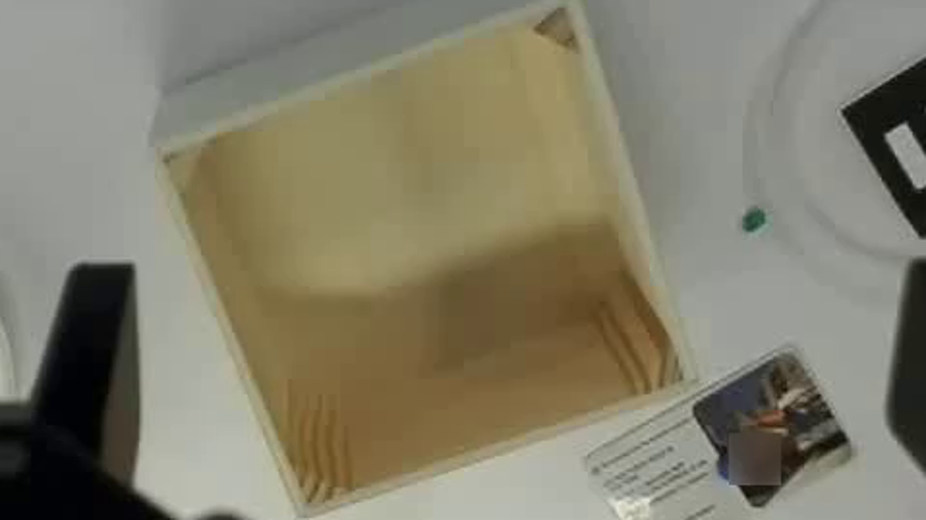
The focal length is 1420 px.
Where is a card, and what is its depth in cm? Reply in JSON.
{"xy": [751, 441], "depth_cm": 50.5}
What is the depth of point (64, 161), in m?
0.478
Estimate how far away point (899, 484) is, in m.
0.508
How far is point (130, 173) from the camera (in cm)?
47.9
